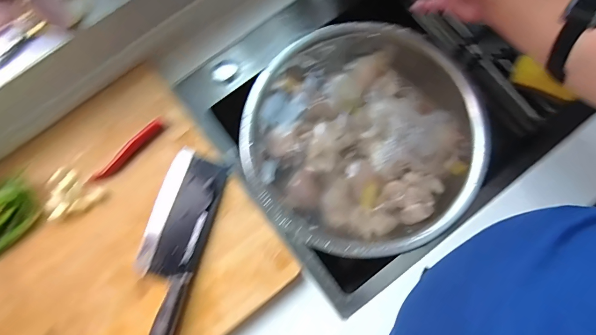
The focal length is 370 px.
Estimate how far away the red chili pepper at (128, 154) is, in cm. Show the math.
Endpoints: (95, 182), (163, 120)
Real size ≈ 13.5 cm
Size in the image = √((163 − 95)² + (182 − 120)²) = 92 px
Depth = focal length × real size ÷ size in the image = 370 × 13.5 ÷ 92 = 54.3 cm
